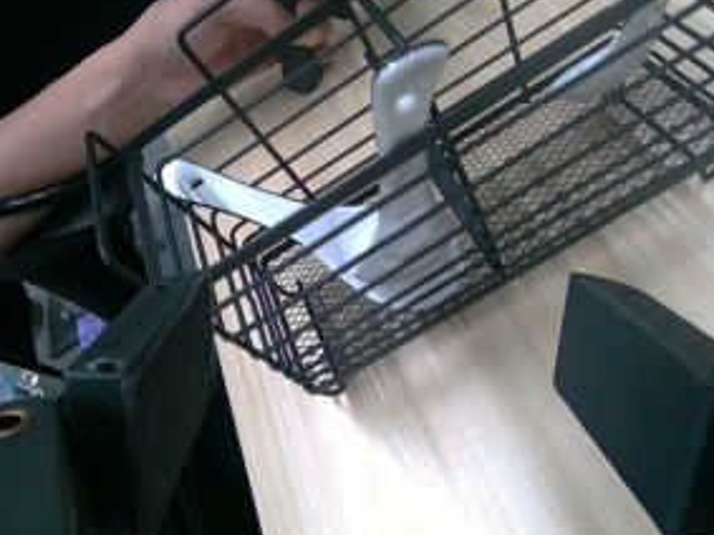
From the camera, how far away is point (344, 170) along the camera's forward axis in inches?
13.04

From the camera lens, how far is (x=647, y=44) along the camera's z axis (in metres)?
0.206

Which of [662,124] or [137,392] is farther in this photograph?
[662,124]

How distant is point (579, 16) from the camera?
1.020 feet

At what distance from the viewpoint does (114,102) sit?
0.334 metres

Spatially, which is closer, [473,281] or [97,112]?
[473,281]

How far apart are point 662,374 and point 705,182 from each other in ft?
0.672

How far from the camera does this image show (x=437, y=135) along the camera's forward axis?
14.5 centimetres

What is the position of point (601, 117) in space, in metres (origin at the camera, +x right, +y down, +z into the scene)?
(0.121, -0.074, 0.276)

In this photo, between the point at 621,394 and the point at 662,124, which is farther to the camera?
the point at 662,124

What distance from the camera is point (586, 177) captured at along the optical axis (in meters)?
0.265

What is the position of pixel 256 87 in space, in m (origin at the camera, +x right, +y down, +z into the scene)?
(-0.075, -0.135, 0.405)

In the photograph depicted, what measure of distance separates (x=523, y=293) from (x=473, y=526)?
10.1 centimetres

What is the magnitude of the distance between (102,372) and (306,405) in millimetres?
214

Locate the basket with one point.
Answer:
(505, 152)

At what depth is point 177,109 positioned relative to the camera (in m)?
0.200

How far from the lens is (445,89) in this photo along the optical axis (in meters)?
0.305

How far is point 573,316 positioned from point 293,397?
19.9cm
